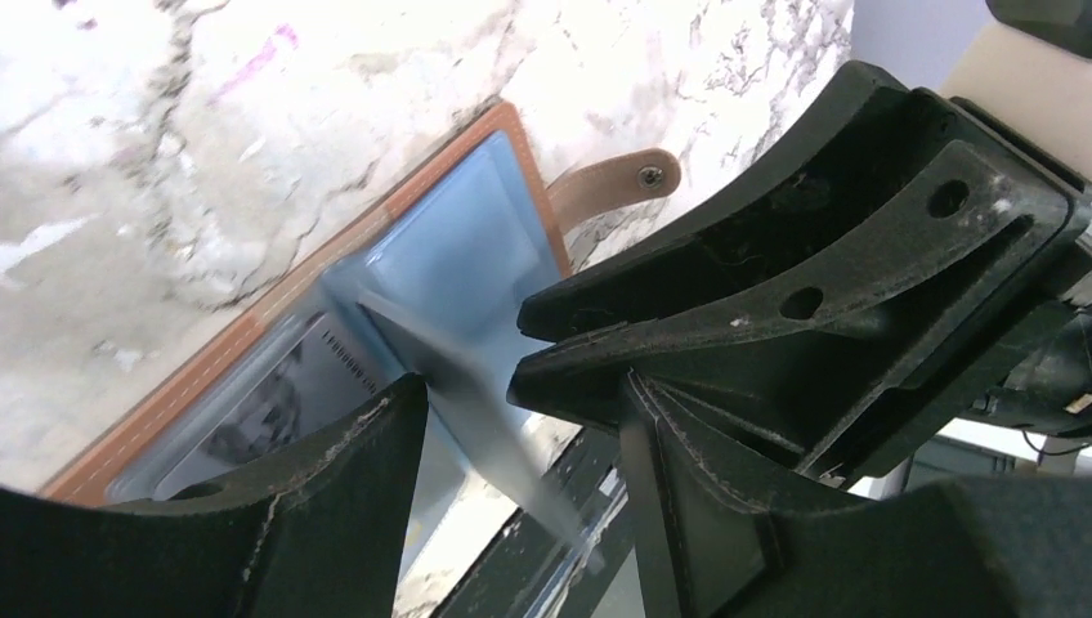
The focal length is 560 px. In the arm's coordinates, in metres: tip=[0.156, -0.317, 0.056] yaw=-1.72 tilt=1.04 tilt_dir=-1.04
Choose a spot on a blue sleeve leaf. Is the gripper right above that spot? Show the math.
Blue sleeve leaf: at (444, 354)
Where the gripper would land: (523, 385)
Error right in the image ≈ -0.016 m
Error up in the image ≈ 0.012 m
Image right, in the arm's axes = (cos(yaw), sin(yaw)) = (cos(-1.72), sin(-1.72)) = (-0.149, -0.989)
Image up, in the arm's axes = (-sin(yaw), cos(yaw)) = (0.989, -0.149)
Move = error right × image right + error up × image up = -0.016 × (-0.149, -0.989) + 0.012 × (0.989, -0.149) = (0.014, 0.014) m
Target = tip + move = (0.156, -0.317) + (0.014, 0.014) = (0.170, -0.303) m
Distance to move = √(0.014² + 0.014²) = 0.01980 m
Lined up (within 0.02 m)? 0.01980 < 0.02, so yes
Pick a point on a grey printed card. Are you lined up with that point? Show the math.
Grey printed card: at (265, 416)
Where the gripper would land: (523, 385)
Error right in the image ≈ -0.047 m
Error up in the image ≈ -0.003 m
Image right, in the arm's axes = (cos(yaw), sin(yaw)) = (cos(-1.72), sin(-1.72)) = (-0.149, -0.989)
Image up, in the arm's axes = (-sin(yaw), cos(yaw)) = (0.989, -0.149)
Move = error right × image right + error up × image up = -0.047 × (-0.149, -0.989) + (-0.003) × (0.989, -0.149) = (0.004, 0.047) m
Target = tip + move = (0.156, -0.317) + (0.004, 0.047) = (0.160, -0.270) m
Distance to move = √(0.004² + 0.047²) = 0.047 m
Lined up (within 0.02 m)? 0.047 ≥ 0.02, so no
